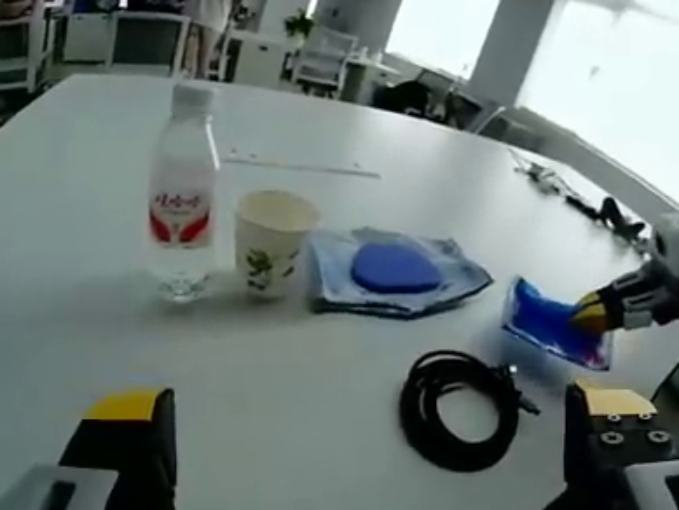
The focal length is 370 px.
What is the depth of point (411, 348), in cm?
32.4
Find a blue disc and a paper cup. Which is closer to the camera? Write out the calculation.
Blue disc: pixel (386, 268), depth ≈ 40.0 cm
Paper cup: pixel (274, 219), depth ≈ 29.3 cm
Compare the depths: 29.3 < 40.0
Closer to the camera: paper cup
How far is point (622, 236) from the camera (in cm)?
95.3
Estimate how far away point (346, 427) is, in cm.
23.5
